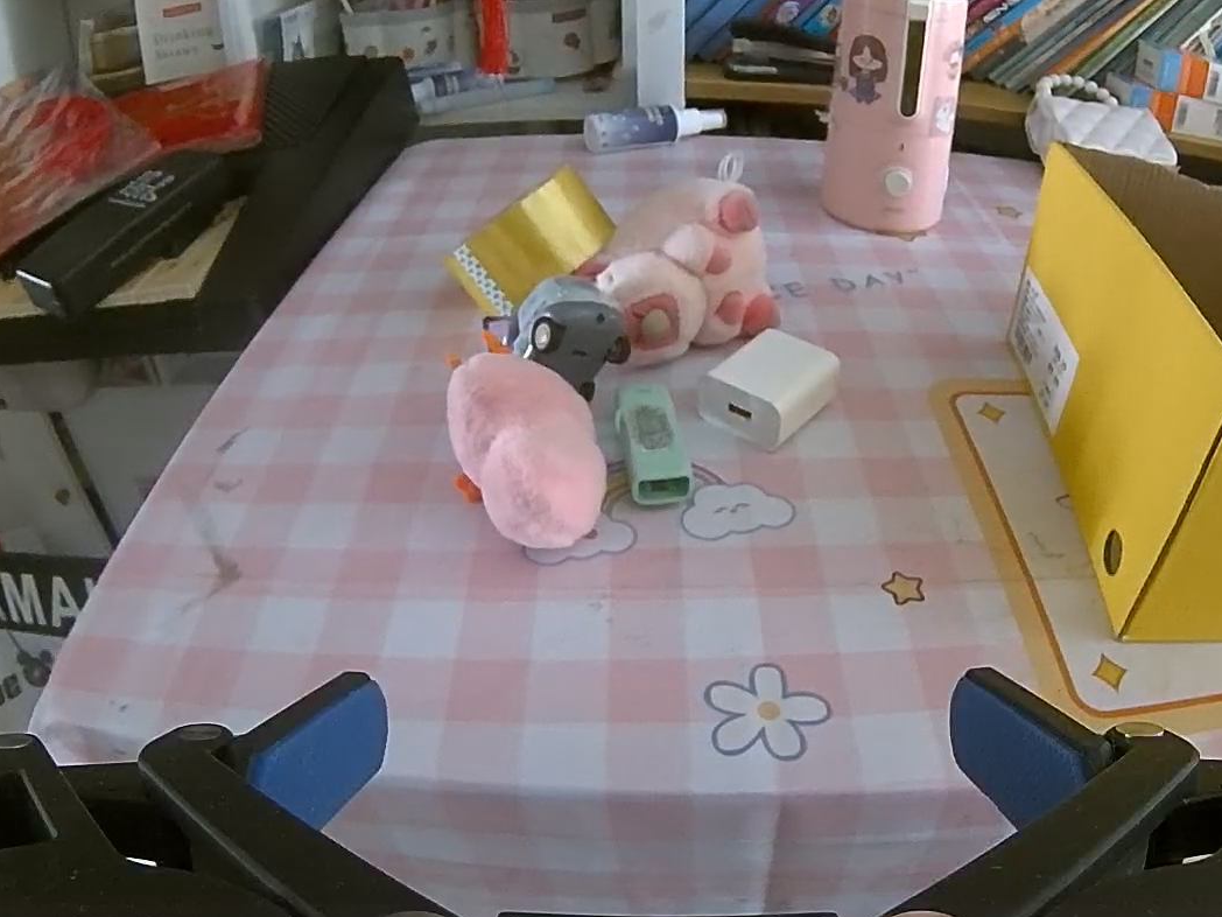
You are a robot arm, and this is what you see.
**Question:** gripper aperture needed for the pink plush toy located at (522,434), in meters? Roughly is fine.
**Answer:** 0.05 m

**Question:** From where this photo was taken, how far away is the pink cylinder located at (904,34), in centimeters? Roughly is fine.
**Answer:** 47 cm

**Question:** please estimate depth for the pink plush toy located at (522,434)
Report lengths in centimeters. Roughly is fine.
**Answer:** 31 cm

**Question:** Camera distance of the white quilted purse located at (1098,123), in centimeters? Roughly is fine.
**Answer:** 64 cm

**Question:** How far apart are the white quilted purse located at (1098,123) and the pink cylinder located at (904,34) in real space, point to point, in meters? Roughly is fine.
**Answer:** 0.28 m

